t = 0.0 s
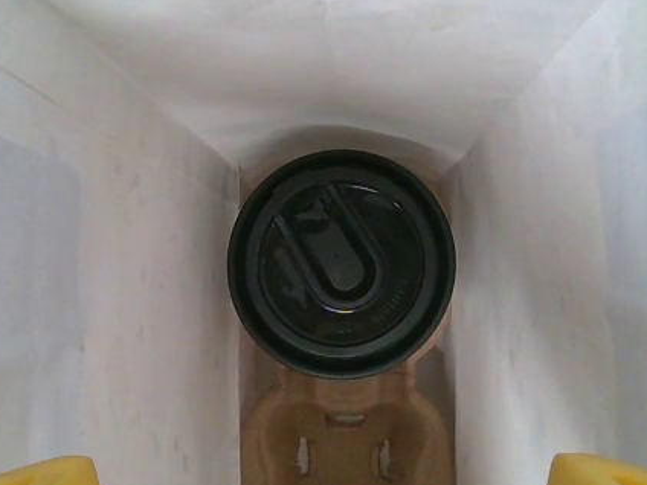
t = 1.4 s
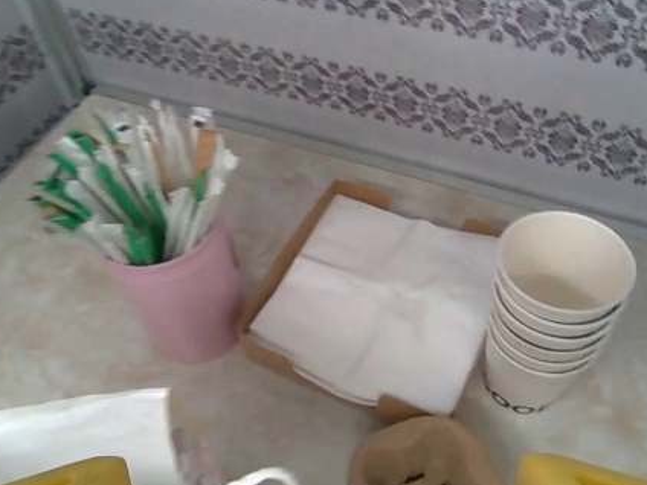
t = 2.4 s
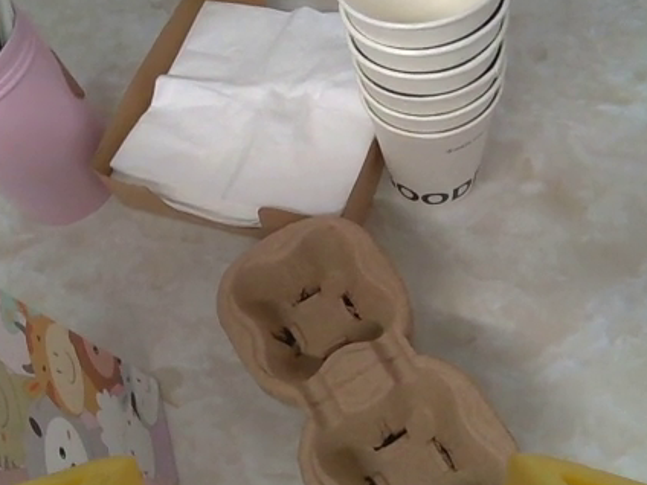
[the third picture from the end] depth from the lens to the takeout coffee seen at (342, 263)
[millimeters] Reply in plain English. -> The camera sees the takeout coffee seen at (342, 263) at a depth of 219 millimeters.
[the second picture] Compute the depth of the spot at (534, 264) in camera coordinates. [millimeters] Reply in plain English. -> From where the picture was taken, the spot at (534, 264) is about 436 millimeters away.
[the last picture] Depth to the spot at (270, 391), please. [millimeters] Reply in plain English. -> The picture puts the spot at (270, 391) at a depth of 340 millimeters.
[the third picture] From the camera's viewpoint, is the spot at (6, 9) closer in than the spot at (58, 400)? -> No.
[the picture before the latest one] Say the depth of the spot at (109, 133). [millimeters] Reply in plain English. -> From where the picture was taken, the spot at (109, 133) is about 483 millimeters away.
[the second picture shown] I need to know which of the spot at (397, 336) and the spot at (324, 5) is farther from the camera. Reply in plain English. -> Measured from the camera, the farther of the spot at (397, 336) and the spot at (324, 5) is the spot at (324, 5).
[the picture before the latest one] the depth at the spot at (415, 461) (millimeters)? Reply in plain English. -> The spot at (415, 461) is at a depth of 465 millimeters.
